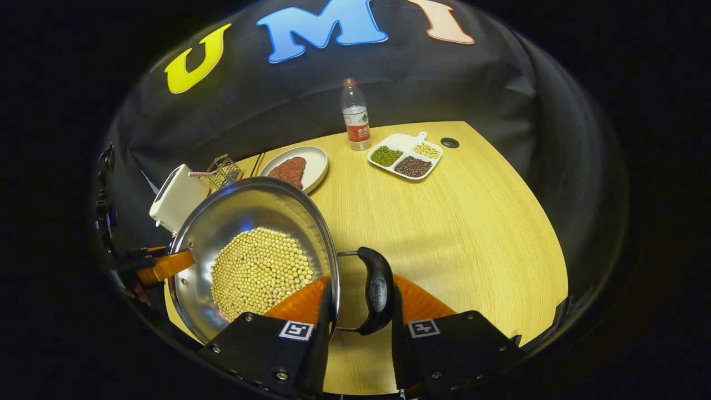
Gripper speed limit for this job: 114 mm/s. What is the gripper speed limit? 114 mm/s
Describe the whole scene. A gripper reaches over a light wooden table and is at the black handle of a metal pan holding pale yellow beans. Behind it are a plate with something reddish-brown, a clear bottle with a red and white label, and a white divided dish. Large colourful letters hang on a dark backdrop.
Is the pot at [250, 211] or pixel [387, 108] the nearer one? pot at [250, 211]
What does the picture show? It shows a wide-angle view of a gripper at a pan's handle on a wooden table with food and dishes.
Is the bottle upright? Yes, the bottle is standing upright.
